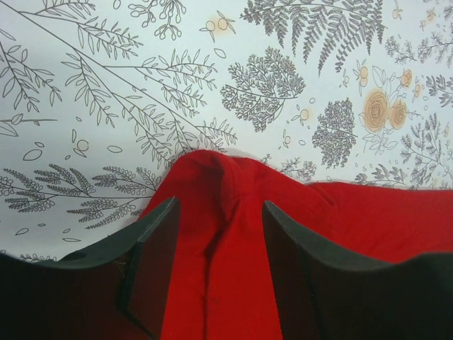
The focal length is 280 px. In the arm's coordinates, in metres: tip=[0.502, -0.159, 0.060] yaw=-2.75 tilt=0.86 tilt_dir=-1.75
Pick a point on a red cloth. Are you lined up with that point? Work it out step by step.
Red cloth: pixel (221, 294)
Going straight down, the gripper lands at: (194, 194)
Offset right in the image ~ 0.026 m
Offset up in the image ~ -0.086 m
Image right, in the arm's axes = (cos(yaw), sin(yaw)) = (cos(-2.75), sin(-2.75)) = (-0.924, -0.382)
Image up, in the arm's axes = (-sin(yaw), cos(yaw)) = (0.382, -0.924)
Move = offset right * image right + offset up * image up = 0.026 * (-0.924, -0.382) + (-0.086) * (0.382, -0.924) = (-0.057, 0.070) m
Target = tip + move = (0.502, -0.159) + (-0.057, 0.070) = (0.445, -0.089) m
Length of the move = sqrt((-0.057)**2 + 0.070**2) = 0.090 m
Lined up (within 0.02 m)? 0.090 >= 0.02, so no
